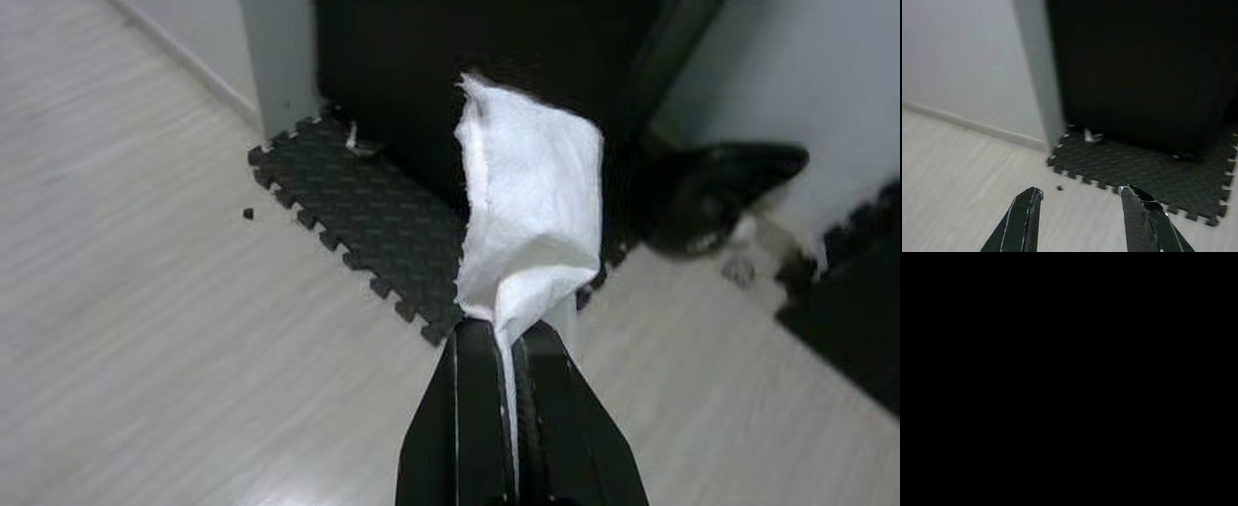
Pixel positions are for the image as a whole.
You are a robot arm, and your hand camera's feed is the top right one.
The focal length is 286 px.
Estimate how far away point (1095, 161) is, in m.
0.966
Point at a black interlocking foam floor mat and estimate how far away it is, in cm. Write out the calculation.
Pixel: (1150, 170)
Endpoints: (1056, 146), (1231, 181)
Apparent span = √((1231 - 1056)² + (181 - 146)²) = 178 px
Physical span ≈ 56.9 cm
Distance from the camera = focal length × physical span / apparent span = 286 × 56.9 / 178 = 91.4 cm
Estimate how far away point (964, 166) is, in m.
1.072
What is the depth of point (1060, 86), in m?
0.946
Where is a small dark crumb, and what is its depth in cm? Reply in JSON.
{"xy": [1059, 188], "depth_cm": 93.8}
